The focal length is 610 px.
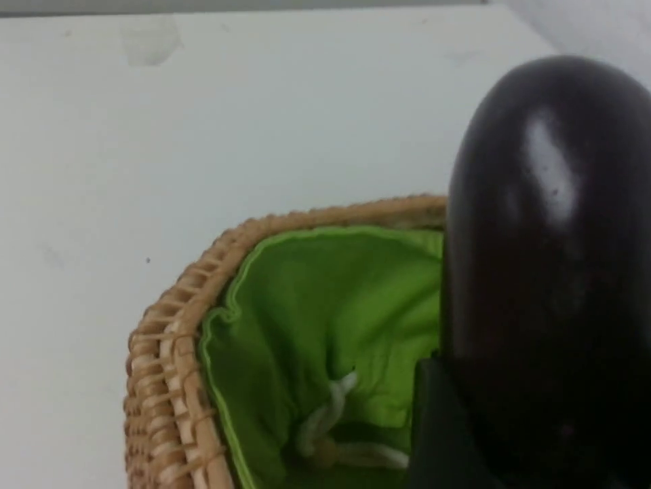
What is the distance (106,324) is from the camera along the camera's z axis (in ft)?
1.026

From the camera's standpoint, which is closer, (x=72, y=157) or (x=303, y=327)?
(x=303, y=327)

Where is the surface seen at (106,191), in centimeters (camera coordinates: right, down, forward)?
(-13.5, -3.2, 37.9)

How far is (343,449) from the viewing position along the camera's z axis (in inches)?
10.24

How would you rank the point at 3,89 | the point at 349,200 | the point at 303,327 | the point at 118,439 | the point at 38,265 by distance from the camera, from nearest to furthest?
1. the point at 303,327
2. the point at 118,439
3. the point at 38,265
4. the point at 349,200
5. the point at 3,89

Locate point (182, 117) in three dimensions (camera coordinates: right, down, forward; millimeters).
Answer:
(-102, -90, 439)

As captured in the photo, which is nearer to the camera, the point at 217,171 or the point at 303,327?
the point at 303,327

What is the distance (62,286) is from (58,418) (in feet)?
0.257

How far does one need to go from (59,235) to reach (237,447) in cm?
24.2

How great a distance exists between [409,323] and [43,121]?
0.303 metres

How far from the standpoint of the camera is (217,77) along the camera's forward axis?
0.477 m

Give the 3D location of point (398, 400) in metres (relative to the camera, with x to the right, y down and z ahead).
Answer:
(0.032, 0.069, 0.271)

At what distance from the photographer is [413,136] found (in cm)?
44.7

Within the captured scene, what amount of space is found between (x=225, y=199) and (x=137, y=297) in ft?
0.292

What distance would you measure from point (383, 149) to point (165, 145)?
0.492 feet

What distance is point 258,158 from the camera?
41.5 centimetres

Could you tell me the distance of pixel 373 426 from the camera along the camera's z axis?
0.272m

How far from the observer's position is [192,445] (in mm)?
150

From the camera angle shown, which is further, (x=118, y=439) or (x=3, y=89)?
(x=3, y=89)

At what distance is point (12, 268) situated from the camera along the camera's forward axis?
0.332 meters

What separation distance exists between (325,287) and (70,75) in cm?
32.4

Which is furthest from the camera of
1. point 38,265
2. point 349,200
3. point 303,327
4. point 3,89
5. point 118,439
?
point 3,89

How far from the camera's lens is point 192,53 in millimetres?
498
